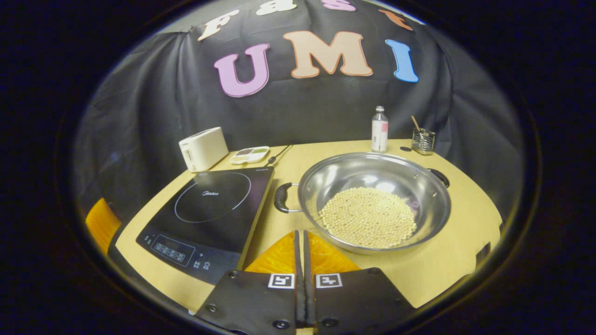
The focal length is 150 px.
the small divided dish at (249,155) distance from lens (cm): 59.0
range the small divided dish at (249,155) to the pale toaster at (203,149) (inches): 8.0
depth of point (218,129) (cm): 59.0
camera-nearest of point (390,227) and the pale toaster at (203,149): point (390,227)
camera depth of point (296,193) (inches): 14.4
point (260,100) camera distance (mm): 598
